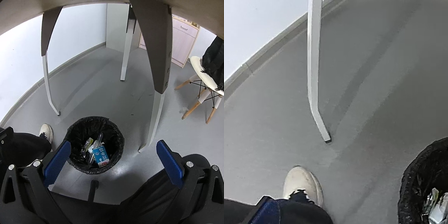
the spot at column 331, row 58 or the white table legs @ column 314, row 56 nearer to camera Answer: Comparing the spot at column 331, row 58 and the white table legs @ column 314, row 56, the smaller distance from the camera belongs to the white table legs @ column 314, row 56.
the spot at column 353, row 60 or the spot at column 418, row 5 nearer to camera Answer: Comparing the spot at column 353, row 60 and the spot at column 418, row 5, the smaller distance from the camera belongs to the spot at column 353, row 60.
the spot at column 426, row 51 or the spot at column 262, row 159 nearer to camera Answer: Comparing the spot at column 426, row 51 and the spot at column 262, row 159, the smaller distance from the camera belongs to the spot at column 262, row 159.
